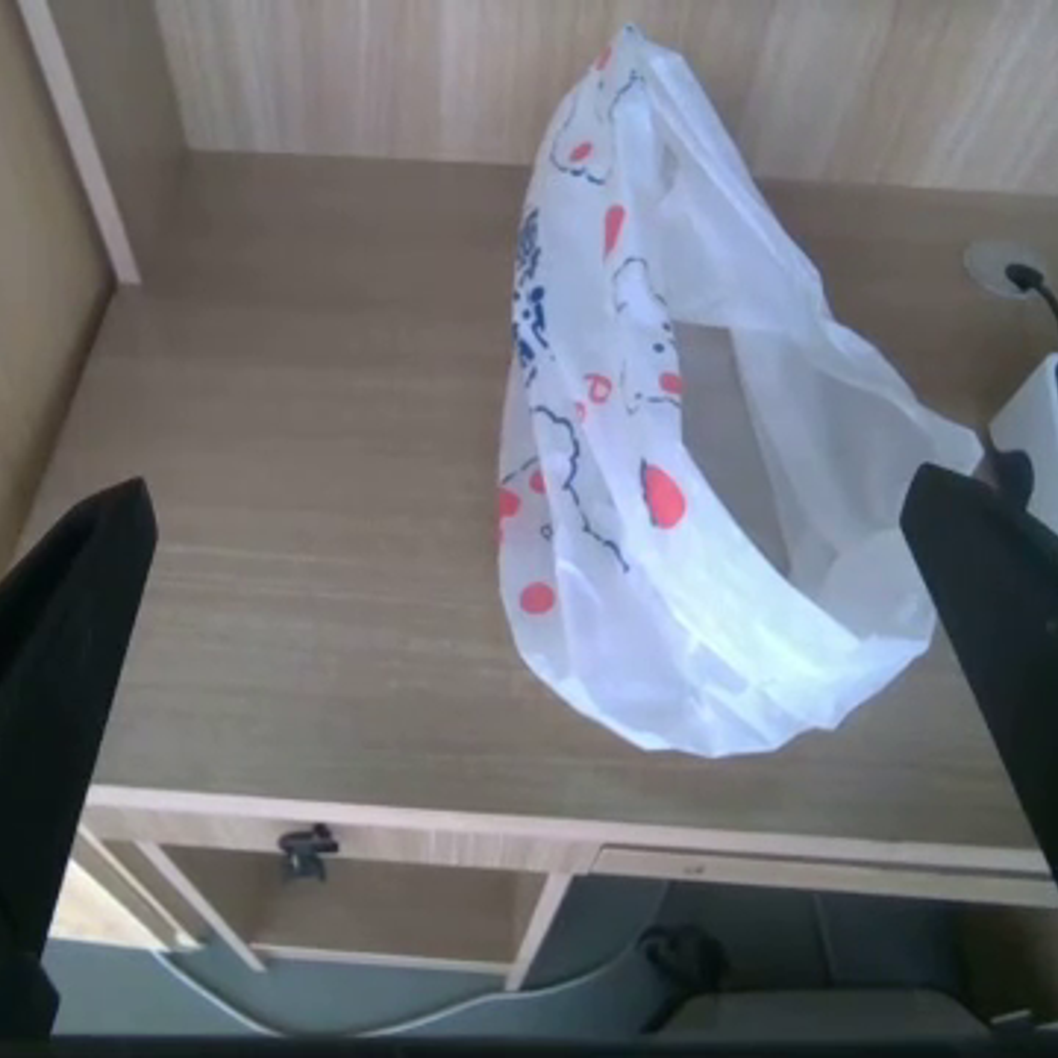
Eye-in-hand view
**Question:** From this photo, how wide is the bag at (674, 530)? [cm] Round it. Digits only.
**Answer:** 27

